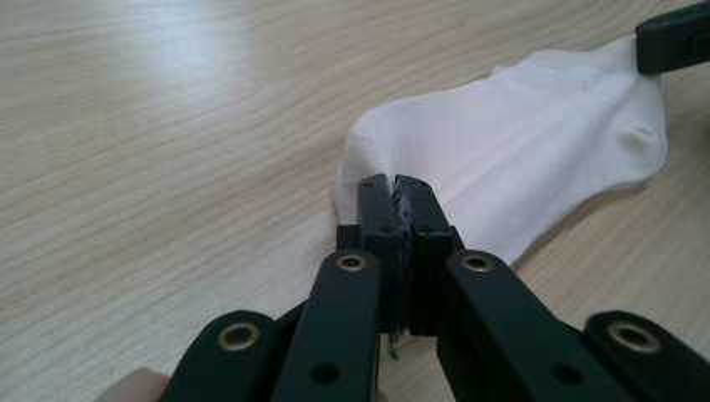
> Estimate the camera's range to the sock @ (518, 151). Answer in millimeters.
149 mm
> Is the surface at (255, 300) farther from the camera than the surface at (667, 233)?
No
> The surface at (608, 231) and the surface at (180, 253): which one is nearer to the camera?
The surface at (180, 253)
